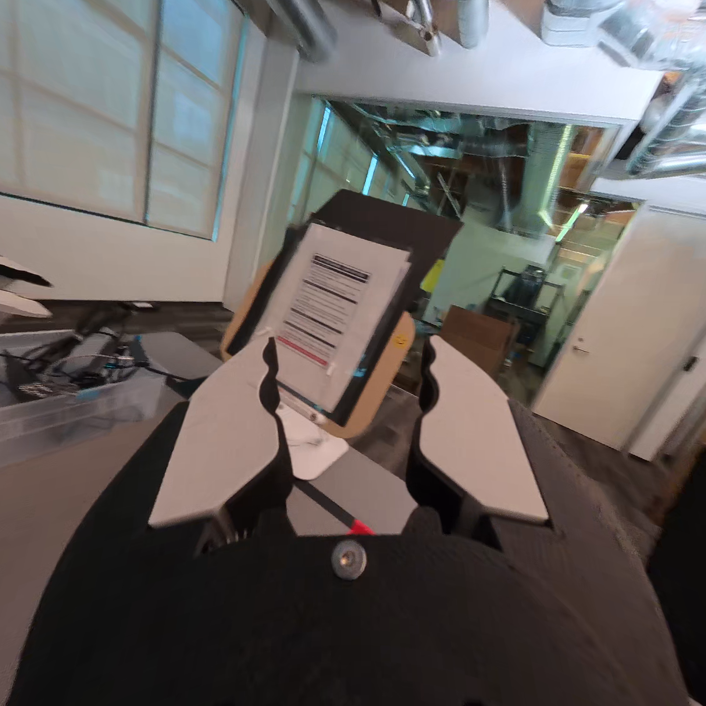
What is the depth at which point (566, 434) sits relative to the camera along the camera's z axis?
3.29m

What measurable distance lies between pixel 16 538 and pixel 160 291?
3.25 meters

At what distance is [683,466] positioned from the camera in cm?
209.6

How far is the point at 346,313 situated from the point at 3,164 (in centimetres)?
293.7

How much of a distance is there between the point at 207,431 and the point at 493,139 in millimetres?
4750

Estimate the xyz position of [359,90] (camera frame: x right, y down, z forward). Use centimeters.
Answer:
(5.5, -237.3, 267.9)

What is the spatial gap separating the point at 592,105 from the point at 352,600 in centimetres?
301.8

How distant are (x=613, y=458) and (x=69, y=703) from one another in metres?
4.19

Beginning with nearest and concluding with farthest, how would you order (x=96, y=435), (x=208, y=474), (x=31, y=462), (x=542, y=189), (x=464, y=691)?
1. (x=464, y=691)
2. (x=208, y=474)
3. (x=31, y=462)
4. (x=96, y=435)
5. (x=542, y=189)

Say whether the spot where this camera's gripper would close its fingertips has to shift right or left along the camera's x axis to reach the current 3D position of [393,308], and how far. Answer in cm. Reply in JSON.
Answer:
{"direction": "right", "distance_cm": 6.6}

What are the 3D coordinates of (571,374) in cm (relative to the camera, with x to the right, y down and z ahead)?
(249.5, 24.1, 338.0)

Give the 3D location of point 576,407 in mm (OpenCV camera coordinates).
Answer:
(2566, 632, 3403)

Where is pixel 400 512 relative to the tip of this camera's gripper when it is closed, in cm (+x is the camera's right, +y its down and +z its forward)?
(8.6, 29.4, 38.7)

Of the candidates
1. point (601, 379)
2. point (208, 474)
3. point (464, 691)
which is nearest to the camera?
point (464, 691)

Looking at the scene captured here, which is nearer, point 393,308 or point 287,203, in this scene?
point 393,308

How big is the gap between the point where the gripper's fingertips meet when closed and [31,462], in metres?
0.54

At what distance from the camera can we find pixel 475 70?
7.372ft

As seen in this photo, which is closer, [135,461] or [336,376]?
[135,461]

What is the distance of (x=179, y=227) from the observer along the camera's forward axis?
301.0cm

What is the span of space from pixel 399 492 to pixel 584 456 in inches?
126.33

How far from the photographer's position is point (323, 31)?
101.27 inches

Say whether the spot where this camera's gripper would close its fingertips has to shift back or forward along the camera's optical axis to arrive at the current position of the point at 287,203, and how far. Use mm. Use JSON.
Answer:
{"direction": "forward", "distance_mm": 3367}

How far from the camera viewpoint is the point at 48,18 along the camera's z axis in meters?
1.86

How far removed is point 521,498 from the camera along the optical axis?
0.06 m

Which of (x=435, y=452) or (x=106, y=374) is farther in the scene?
(x=106, y=374)

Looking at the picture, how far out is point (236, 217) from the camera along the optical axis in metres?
3.41

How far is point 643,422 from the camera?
3.14 metres
